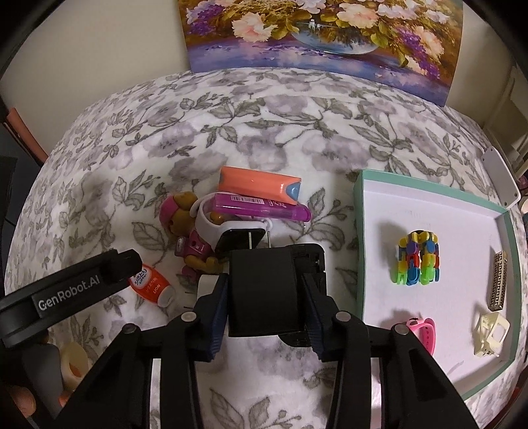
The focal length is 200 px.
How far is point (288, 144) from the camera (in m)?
0.21
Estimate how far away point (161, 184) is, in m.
0.21
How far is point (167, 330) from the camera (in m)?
0.07
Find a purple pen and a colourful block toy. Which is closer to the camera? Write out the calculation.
Purple pen: at (222, 203), depth ≈ 14.6 cm
Colourful block toy: at (418, 258), depth ≈ 12.1 cm
Comparison: 12.1 < 14.6
Closer: colourful block toy
